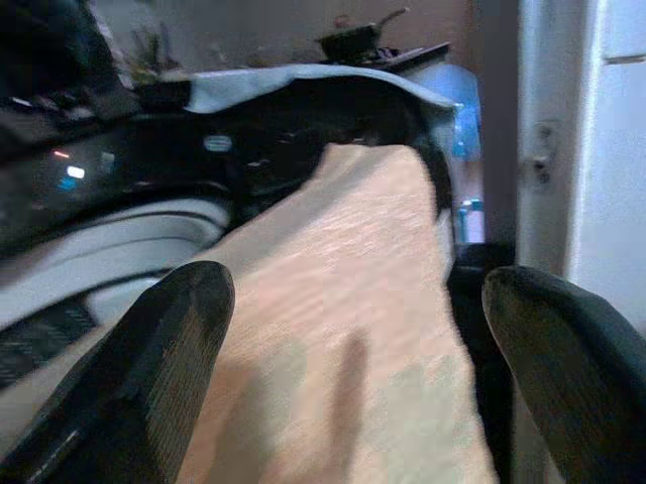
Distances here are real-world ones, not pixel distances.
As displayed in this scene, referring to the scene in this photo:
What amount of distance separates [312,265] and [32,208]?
0.43m

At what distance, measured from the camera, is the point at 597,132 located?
31.1 cm

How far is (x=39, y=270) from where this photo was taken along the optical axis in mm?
532

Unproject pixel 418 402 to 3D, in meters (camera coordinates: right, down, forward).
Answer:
(0.053, 0.093, 0.239)

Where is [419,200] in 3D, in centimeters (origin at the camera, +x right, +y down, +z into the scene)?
(5.7, -2.7, 25.5)

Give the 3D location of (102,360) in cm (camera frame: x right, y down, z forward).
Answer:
(-3.5, 1.8, 6.3)

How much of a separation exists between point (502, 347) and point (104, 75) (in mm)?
528

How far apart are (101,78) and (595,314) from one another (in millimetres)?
544

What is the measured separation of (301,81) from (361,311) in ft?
0.70

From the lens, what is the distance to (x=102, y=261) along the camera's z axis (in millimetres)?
561

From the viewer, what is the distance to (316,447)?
0.17 m

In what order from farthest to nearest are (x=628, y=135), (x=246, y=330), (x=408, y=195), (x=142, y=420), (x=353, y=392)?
1. (x=628, y=135)
2. (x=408, y=195)
3. (x=353, y=392)
4. (x=246, y=330)
5. (x=142, y=420)

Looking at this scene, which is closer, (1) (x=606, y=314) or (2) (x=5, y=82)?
(1) (x=606, y=314)

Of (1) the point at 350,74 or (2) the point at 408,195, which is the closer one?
(2) the point at 408,195

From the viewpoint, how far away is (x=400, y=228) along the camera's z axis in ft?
0.78

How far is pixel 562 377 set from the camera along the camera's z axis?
7.3cm

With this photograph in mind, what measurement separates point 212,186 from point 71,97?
19.2 cm

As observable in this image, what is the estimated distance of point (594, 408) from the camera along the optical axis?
0.213ft

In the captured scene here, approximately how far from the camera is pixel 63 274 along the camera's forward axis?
55.0 cm

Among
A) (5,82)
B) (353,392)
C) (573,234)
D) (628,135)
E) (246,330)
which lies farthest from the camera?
(5,82)

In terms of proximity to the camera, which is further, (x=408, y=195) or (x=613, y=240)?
(x=613, y=240)

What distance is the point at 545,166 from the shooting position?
1.099ft

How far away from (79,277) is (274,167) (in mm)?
382
